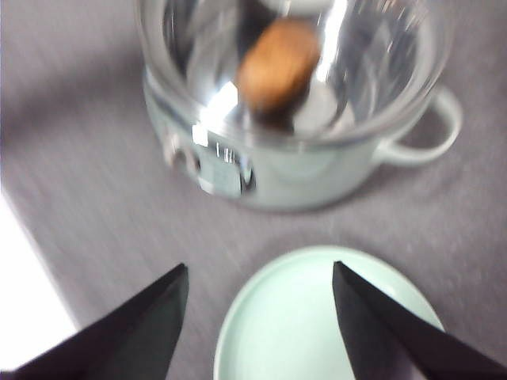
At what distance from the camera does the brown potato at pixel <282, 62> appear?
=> 30.9 centimeters
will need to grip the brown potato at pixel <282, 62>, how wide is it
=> 5.9 centimeters
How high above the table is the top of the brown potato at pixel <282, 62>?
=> 10.5 centimeters
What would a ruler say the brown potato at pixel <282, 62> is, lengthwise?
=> 9.2 centimeters
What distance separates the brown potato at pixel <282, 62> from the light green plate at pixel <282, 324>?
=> 23.2 centimeters
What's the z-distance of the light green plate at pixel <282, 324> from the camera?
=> 32.2 centimeters
